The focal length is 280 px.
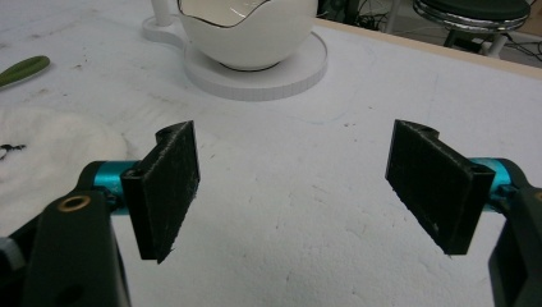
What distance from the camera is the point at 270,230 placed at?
0.18m

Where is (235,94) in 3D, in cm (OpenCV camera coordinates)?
(-3.4, -5.8, 27.3)

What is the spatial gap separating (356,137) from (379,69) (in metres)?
0.12

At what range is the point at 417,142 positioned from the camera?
0.303ft

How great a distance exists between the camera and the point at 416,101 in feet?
0.91

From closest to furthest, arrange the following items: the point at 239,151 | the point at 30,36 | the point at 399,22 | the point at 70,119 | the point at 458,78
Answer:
the point at 239,151
the point at 70,119
the point at 458,78
the point at 30,36
the point at 399,22

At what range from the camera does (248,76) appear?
0.928ft

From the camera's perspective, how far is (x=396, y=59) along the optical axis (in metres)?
0.33

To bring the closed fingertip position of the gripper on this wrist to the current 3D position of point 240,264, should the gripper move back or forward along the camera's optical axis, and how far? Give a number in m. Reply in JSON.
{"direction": "forward", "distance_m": 0.053}

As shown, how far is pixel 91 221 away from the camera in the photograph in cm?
6.2

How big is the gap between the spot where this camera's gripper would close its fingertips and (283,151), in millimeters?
116

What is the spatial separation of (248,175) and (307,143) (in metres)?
0.06

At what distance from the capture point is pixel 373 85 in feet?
0.97

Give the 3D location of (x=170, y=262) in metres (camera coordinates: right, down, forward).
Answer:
(-0.060, 0.066, 0.165)

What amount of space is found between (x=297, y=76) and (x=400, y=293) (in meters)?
0.21

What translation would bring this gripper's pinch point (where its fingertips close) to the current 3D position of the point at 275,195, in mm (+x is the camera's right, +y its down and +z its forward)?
(-5, 23, 87)

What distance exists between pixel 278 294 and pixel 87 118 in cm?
22.9

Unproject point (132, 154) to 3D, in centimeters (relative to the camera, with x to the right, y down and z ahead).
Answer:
(-11.2, 0.1, 22.5)

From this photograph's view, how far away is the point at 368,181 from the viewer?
208 mm

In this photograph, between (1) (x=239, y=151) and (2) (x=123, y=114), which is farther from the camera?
(2) (x=123, y=114)

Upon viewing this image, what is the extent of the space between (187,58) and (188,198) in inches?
9.76

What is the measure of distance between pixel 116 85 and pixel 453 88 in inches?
14.02

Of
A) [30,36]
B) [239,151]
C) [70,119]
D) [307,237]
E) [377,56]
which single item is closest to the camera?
[307,237]

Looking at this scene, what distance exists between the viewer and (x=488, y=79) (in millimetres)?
304

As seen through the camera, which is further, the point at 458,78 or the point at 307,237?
the point at 458,78

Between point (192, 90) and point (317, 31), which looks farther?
point (317, 31)

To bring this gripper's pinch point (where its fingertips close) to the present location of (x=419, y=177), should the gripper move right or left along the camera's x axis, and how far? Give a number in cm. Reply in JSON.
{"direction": "right", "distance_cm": 4.0}
